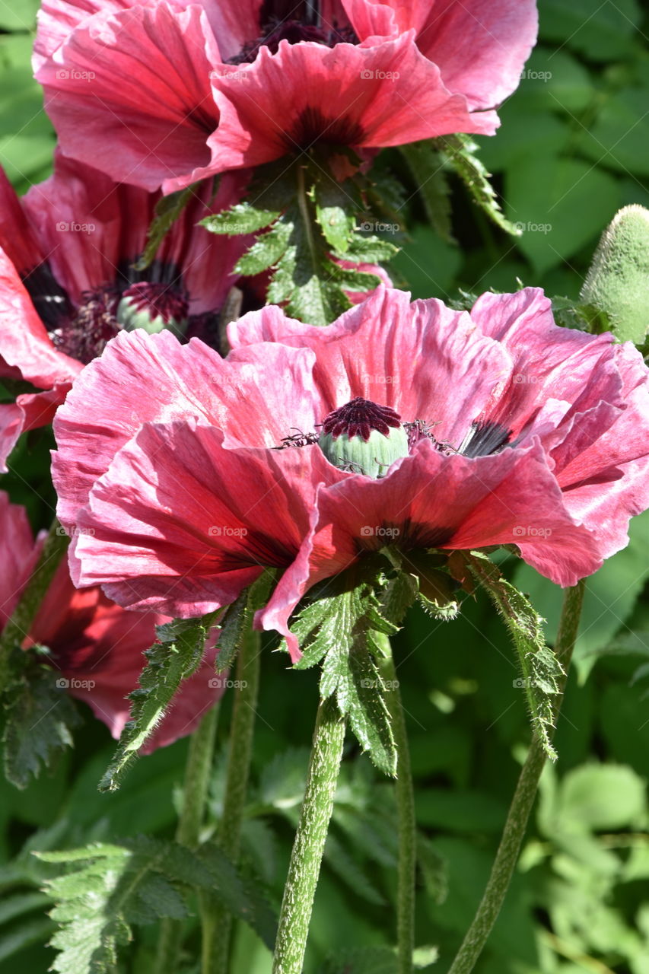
<question>Pick the nearer of the green leaf at (525, 646) and the flower center at (118, 316).</question>
<answer>Looking at the green leaf at (525, 646) and the flower center at (118, 316), the camera sits closer to the green leaf.</answer>
